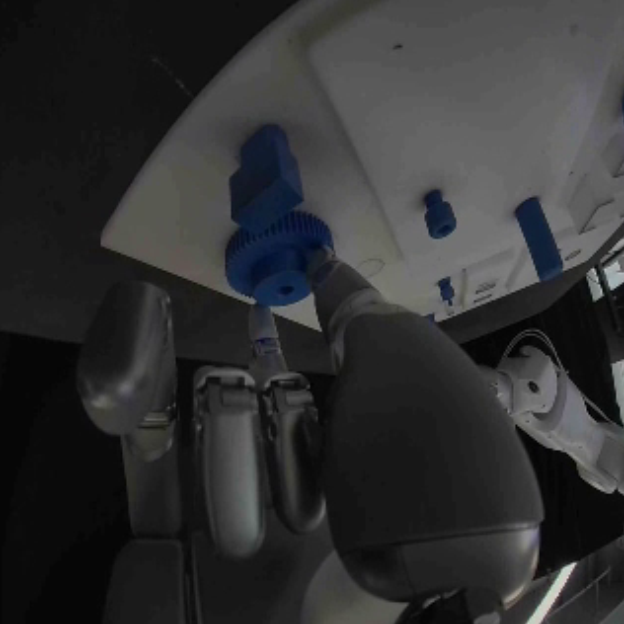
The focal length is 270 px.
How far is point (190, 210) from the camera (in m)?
0.101
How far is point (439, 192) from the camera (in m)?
0.105
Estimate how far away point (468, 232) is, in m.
0.141
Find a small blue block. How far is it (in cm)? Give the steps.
Position in the image: (265, 186)
Endpoints: (262, 129), (268, 226)
Apparent size = sqrt((268 - 262)^2 + (226 - 129)^2) = 97 px
Real size: about 2.8 cm
Depth = focal length * real size / apparent size = 270 * 2.8 / 97 = 7.8 cm
